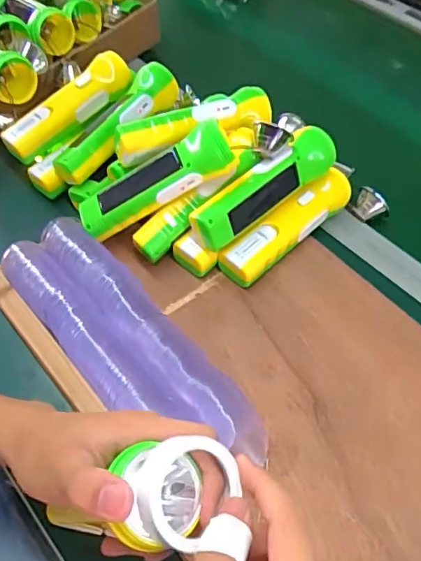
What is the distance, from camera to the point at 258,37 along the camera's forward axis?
93.7 centimetres

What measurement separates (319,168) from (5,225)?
1.124ft

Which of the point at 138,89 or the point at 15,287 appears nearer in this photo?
the point at 15,287

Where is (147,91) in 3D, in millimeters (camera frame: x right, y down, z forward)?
(-68, -202, 552)

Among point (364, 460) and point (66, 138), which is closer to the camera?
point (364, 460)

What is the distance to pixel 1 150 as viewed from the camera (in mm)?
594

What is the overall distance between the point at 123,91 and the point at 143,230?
198mm

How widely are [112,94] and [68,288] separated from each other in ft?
0.823

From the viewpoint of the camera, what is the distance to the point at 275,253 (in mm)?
509

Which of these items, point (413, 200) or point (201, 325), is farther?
point (413, 200)

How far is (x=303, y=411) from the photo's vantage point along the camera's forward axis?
0.446m

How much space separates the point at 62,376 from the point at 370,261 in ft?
1.102

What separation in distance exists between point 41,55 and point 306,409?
1.625 feet

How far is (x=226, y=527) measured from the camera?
0.235m

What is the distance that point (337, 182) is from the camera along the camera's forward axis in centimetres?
54.3

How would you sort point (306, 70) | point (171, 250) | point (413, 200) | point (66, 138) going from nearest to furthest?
point (171, 250)
point (66, 138)
point (413, 200)
point (306, 70)

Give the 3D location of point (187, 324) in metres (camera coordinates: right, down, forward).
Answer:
(-0.022, 0.043, 0.493)

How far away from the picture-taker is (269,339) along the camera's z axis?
48.2 cm

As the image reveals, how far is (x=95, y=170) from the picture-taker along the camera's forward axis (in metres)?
0.549

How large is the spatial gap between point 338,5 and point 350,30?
5.5cm

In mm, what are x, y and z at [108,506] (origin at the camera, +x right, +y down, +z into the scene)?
(-48, 106, 233)

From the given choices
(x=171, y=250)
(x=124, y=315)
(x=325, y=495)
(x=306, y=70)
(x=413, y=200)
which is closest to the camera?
(x=325, y=495)

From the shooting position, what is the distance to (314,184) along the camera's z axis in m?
0.537
